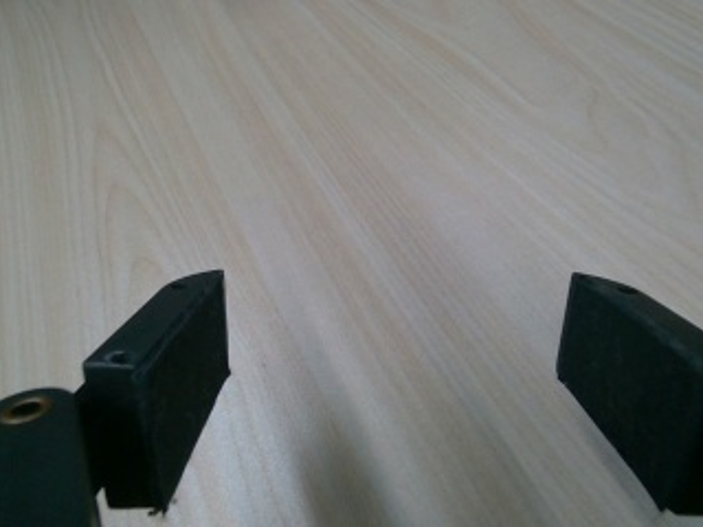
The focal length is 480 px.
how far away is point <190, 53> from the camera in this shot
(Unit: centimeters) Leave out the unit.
23.8

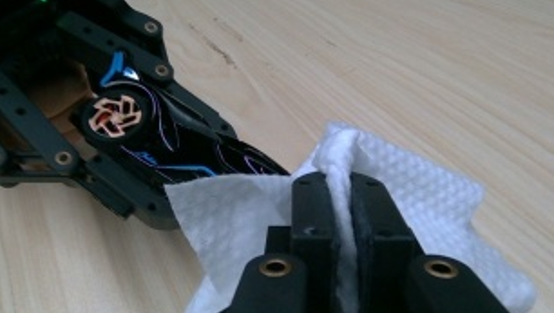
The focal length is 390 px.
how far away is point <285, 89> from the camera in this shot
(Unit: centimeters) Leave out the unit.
29.0

